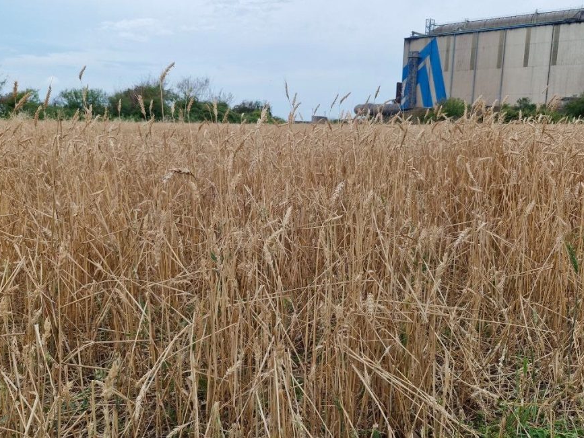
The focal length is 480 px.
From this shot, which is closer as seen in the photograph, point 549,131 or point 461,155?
point 461,155

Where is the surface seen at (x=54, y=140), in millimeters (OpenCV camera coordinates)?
(-1035, -343, 2142)

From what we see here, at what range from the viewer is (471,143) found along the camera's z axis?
325cm

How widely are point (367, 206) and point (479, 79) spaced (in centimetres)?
4120

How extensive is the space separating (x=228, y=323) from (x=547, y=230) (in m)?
1.55

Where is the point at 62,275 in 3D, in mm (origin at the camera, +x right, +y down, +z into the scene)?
(-905, 223, 1938)

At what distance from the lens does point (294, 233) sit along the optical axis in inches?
85.4

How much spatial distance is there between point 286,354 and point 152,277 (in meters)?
0.95

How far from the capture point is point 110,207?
7.45 feet

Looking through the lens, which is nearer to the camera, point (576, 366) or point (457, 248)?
point (576, 366)

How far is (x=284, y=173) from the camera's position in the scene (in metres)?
2.62

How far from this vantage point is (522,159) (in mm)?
2702

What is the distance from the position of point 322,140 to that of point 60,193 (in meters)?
1.93

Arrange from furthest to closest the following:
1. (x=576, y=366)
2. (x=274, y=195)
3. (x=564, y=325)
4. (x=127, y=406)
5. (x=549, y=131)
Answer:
(x=549, y=131) → (x=274, y=195) → (x=564, y=325) → (x=576, y=366) → (x=127, y=406)

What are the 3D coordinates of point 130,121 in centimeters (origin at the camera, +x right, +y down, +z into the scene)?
(-579, -349, 1746)

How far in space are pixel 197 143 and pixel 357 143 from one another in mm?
1337

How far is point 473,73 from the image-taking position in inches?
1530

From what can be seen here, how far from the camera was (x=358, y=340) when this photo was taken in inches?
59.6

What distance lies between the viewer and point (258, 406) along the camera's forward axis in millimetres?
1334

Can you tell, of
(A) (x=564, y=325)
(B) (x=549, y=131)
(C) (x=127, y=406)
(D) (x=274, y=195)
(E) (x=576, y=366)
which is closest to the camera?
(C) (x=127, y=406)

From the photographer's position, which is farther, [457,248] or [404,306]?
[457,248]

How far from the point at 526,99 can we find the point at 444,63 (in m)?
11.7

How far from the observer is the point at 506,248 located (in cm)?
238
